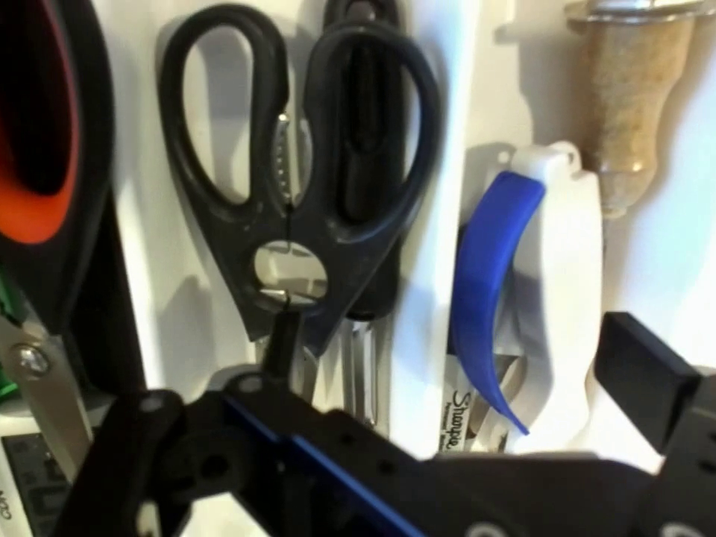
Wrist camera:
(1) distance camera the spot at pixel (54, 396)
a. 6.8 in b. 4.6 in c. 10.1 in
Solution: a
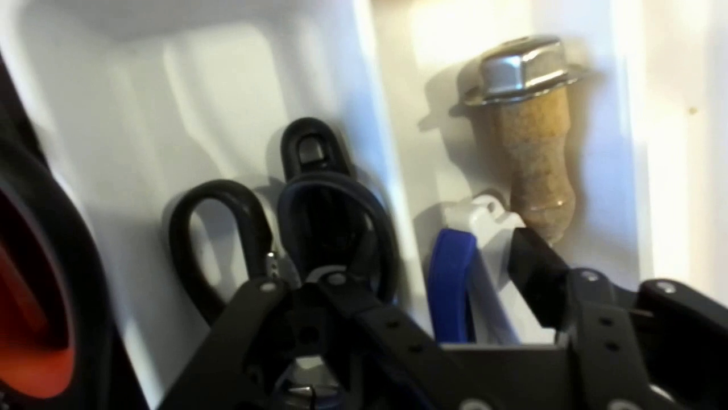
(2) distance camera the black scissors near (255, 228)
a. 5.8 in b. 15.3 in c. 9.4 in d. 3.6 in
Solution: a
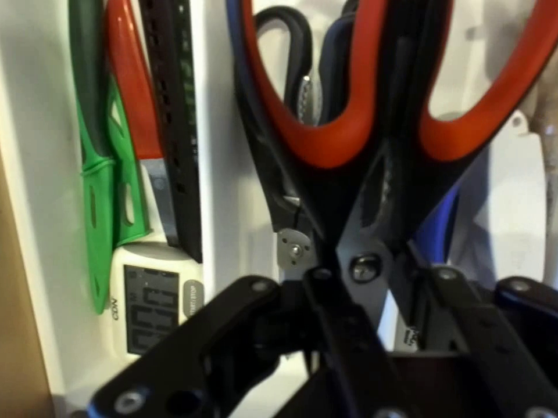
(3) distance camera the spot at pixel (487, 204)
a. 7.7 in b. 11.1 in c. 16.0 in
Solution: a
